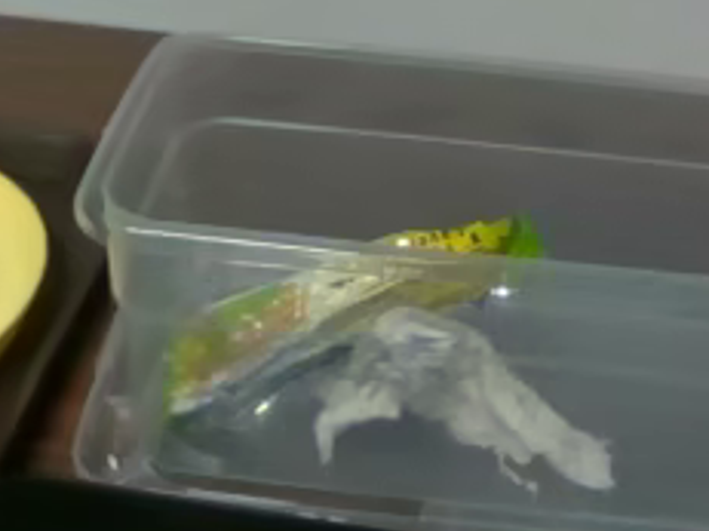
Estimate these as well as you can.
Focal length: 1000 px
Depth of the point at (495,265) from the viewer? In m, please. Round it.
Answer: 0.26
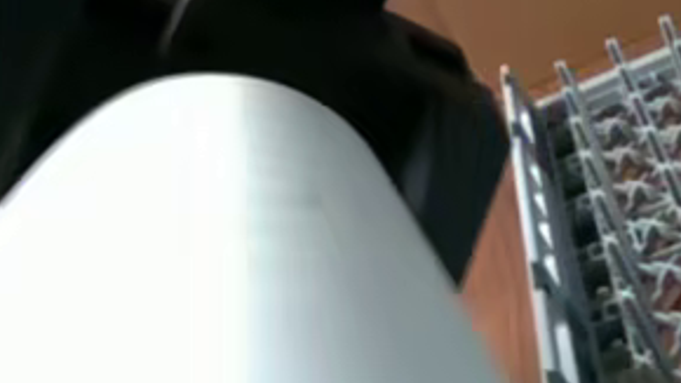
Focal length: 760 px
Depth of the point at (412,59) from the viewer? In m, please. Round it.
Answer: 0.16
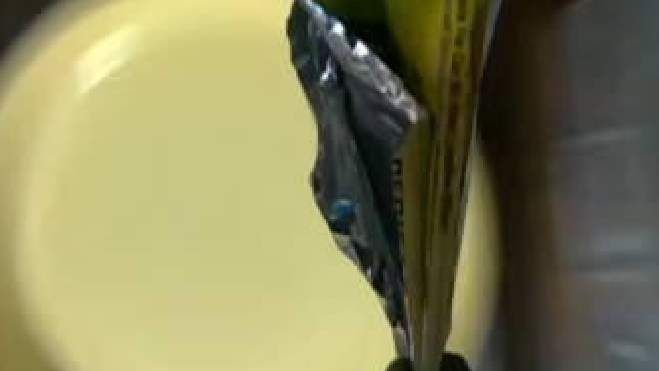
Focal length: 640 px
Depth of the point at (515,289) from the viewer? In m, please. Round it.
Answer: 0.21
